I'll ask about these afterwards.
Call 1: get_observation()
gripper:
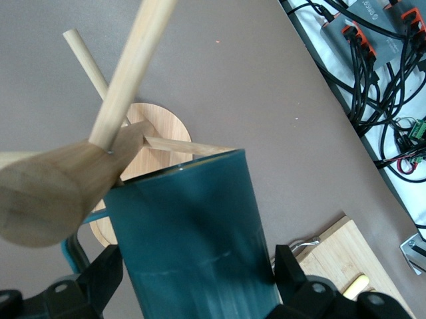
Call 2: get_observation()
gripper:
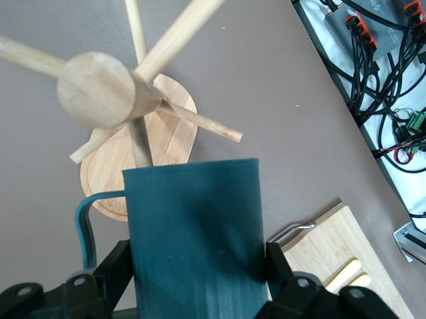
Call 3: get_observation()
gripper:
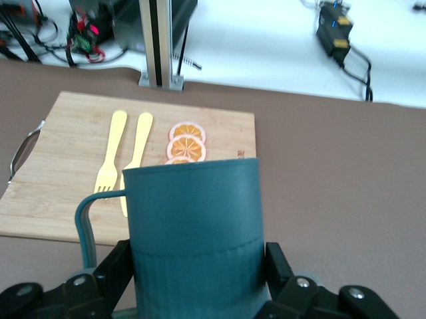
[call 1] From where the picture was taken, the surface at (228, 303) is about five inches away.
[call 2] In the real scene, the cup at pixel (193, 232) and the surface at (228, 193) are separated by one inch, point to point.
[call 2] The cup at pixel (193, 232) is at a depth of four inches.
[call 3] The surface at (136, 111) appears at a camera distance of seventeen inches.
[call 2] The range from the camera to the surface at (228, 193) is five inches.
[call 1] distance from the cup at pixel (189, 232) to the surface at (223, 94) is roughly eleven inches
